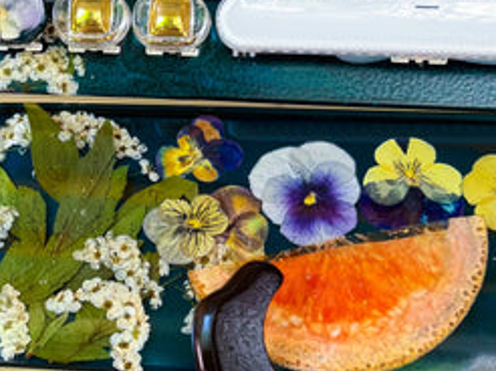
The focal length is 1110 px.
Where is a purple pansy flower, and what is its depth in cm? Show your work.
Location: (307, 192)
Endpoints: (257, 164), (355, 218)
Size in pixels = √((355 - 257)² + (218 - 164)²) = 112 px
Real size ≈ 3.5 cm
Distance = focal length × real size / size in pixels = 1110 × 3.5 / 112 = 34.7 cm
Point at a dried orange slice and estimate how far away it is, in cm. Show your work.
Location: (369, 299)
Endpoints: (198, 295), (484, 269)
Size in pixels = √((484 - 198)² + (295 - 269)²) = 287 px
Real size ≈ 8.3 cm
Distance = focal length × real size / size in pixels = 1110 × 8.3 / 287 = 32.1 cm
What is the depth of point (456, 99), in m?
0.34
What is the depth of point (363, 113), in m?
0.36
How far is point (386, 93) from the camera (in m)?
0.34
